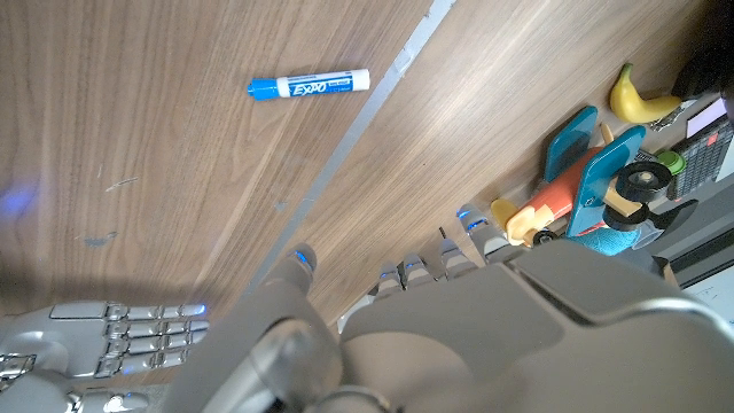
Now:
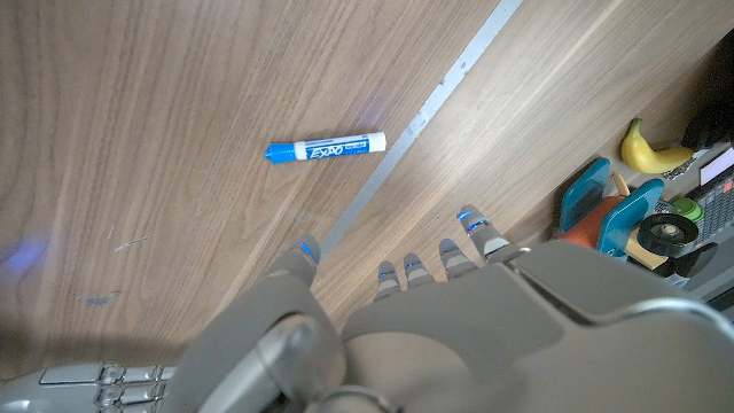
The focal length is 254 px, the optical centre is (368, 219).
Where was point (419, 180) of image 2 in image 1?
[405, 124]
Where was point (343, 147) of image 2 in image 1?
[326, 84]
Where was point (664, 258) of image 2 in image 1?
[638, 205]
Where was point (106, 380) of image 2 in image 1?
[112, 317]
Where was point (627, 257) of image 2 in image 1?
[606, 206]
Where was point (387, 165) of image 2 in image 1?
[372, 107]
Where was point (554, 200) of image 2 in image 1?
[540, 149]
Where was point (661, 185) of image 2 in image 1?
[643, 132]
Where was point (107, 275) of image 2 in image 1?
[102, 216]
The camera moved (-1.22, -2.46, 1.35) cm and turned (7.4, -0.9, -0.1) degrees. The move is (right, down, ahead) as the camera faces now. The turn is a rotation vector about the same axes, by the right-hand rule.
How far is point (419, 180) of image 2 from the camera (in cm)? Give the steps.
Match in image 1: (405, 124)
Lens distortion: small, but non-square pixels can throw off triangulation
Estimated depth ≈ 32.8 cm
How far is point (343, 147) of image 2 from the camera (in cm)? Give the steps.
Match in image 1: (326, 84)
Lens distortion: small, but non-square pixels can throw off triangulation
Estimated depth ≈ 25.8 cm
